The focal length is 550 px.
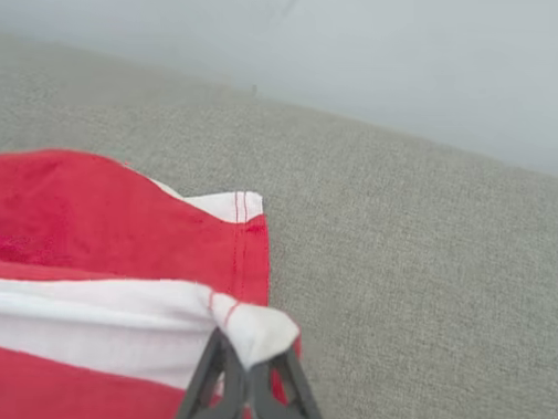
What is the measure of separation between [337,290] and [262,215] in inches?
2.38

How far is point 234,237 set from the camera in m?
0.28

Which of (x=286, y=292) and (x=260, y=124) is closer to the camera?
(x=286, y=292)

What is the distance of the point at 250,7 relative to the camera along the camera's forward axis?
535 millimetres

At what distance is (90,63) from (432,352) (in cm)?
32.2

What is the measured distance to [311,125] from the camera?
0.39 metres

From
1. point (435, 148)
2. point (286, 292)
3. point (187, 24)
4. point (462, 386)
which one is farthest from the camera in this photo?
point (187, 24)

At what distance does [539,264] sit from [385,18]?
27.8cm

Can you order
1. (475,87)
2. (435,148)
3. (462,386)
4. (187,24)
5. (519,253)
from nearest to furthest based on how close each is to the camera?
(462,386), (519,253), (435,148), (475,87), (187,24)

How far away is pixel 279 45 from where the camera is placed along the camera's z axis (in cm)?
54.6

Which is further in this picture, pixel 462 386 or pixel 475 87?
pixel 475 87

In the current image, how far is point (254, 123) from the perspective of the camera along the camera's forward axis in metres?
0.38

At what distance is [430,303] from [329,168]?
0.12 meters

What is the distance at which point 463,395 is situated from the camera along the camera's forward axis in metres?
0.23

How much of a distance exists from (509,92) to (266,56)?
8.79 inches

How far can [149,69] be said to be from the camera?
1.395 ft

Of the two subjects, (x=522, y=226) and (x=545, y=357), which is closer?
(x=545, y=357)

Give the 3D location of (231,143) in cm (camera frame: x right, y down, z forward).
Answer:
(-3.0, -4.1, 35.9)

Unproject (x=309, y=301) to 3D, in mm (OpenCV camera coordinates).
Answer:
(15, 45, 264)

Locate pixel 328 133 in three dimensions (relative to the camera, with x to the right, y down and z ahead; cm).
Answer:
(3.4, -5.1, 38.8)

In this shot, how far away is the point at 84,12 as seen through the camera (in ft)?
1.95

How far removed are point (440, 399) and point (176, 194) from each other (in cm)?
17.5

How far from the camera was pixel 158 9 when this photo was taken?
0.56 meters
